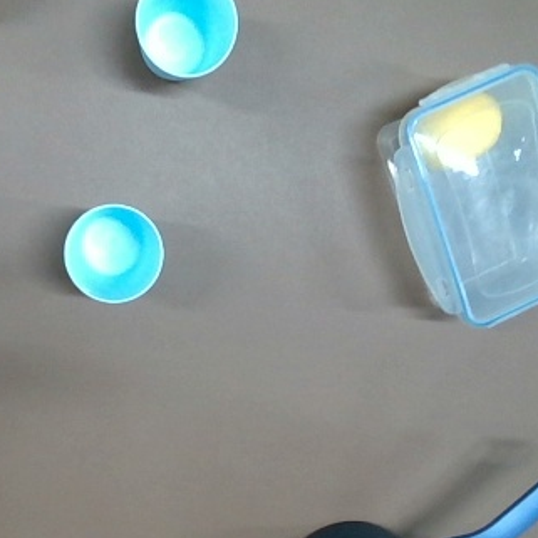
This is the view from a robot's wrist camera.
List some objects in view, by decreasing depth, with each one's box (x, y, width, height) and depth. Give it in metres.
1. blue cup: [64, 204, 100, 99]; 0.572 m
2. yellow lemon: [414, 92, 89, 81]; 0.554 m

